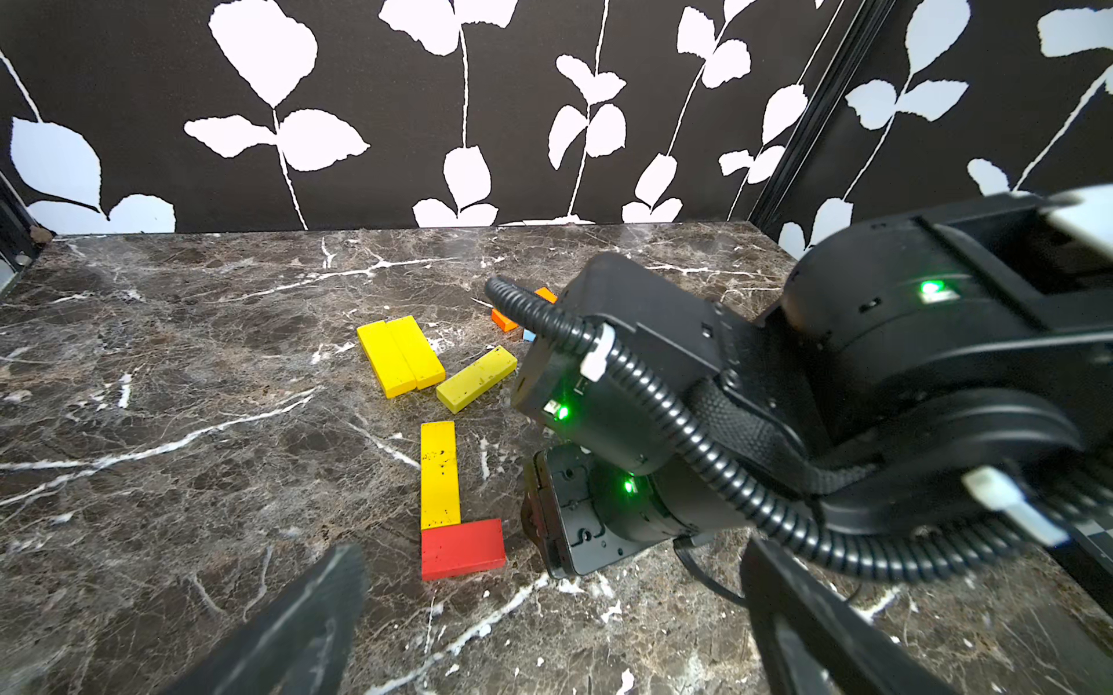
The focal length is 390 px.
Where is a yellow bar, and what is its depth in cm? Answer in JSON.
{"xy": [438, 432], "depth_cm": 35.1}
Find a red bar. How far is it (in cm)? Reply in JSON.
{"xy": [461, 548], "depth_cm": 28.6}
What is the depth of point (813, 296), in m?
0.135
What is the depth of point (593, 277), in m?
0.131
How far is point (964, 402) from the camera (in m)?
0.093
